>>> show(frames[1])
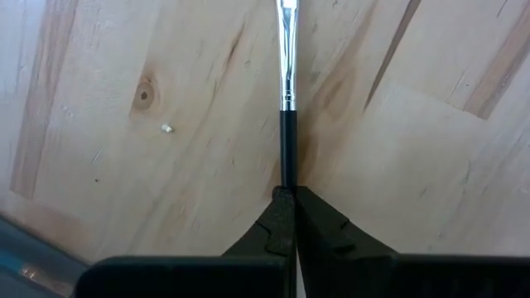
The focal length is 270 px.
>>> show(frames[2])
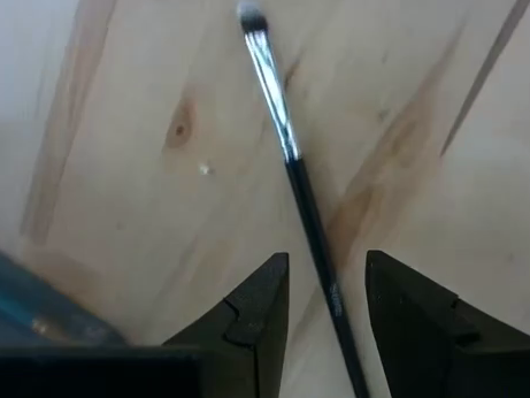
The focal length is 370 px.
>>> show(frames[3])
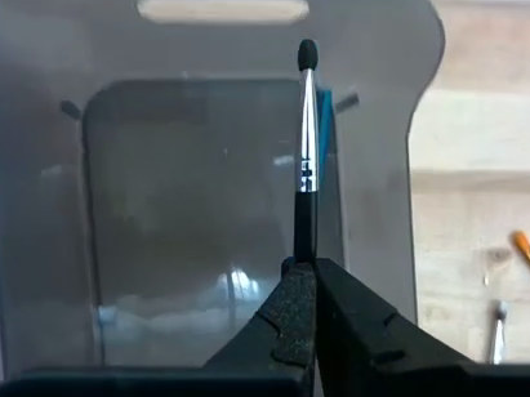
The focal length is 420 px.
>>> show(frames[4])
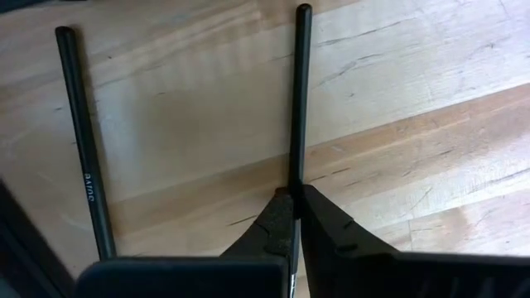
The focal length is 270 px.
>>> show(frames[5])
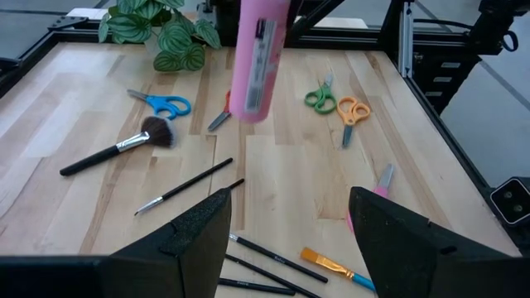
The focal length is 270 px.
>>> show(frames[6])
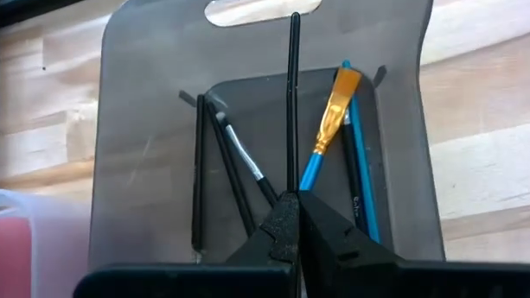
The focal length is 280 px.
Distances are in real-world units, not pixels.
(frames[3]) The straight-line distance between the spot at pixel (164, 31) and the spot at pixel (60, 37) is 46 millimeters.
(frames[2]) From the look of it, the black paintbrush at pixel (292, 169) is 122 millimeters from the camera.
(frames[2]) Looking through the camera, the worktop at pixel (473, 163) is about 110 millimeters away.
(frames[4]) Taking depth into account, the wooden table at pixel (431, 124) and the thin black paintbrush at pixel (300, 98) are 50 millimeters apart.
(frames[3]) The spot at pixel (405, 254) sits 222 millimeters from the camera.
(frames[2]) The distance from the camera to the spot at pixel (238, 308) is 71 millimeters.
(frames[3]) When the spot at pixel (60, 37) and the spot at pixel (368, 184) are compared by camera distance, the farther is the spot at pixel (368, 184).
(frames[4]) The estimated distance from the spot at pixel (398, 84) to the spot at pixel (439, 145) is 30 millimeters.
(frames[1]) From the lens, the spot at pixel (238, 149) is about 105 millimeters away.
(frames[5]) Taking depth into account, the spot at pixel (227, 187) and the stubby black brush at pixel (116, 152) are 166 millimeters apart.
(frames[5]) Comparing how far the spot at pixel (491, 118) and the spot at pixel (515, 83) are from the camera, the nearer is the spot at pixel (491, 118).
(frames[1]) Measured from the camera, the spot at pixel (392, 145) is 100 millimeters away.
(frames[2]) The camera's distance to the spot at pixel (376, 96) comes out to 112 millimeters.
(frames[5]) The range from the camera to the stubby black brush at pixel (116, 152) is 371 millimeters.
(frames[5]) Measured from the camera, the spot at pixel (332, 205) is 339 millimeters away.
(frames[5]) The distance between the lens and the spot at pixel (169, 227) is 71 millimeters.
